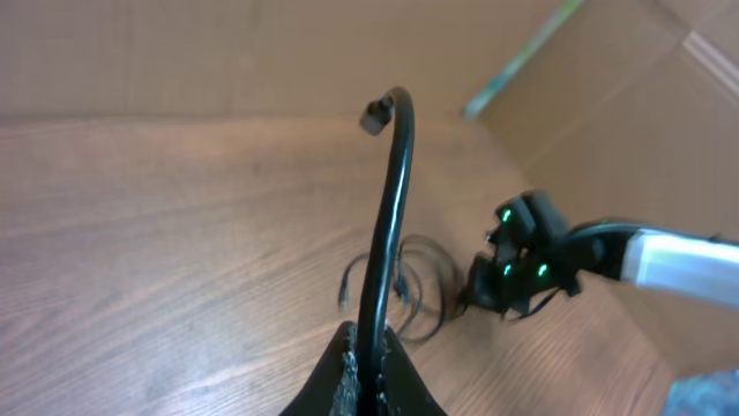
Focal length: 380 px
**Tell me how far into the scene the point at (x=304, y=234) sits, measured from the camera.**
Approximately 0.560 m

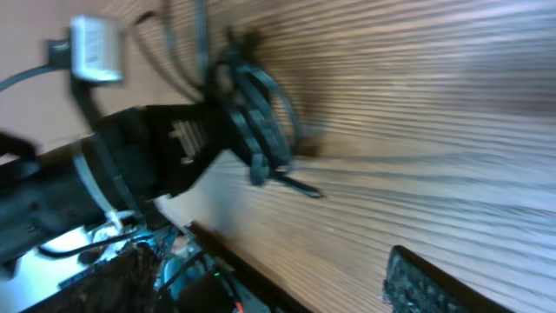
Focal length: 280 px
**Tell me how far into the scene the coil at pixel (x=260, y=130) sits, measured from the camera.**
Approximately 0.208 m

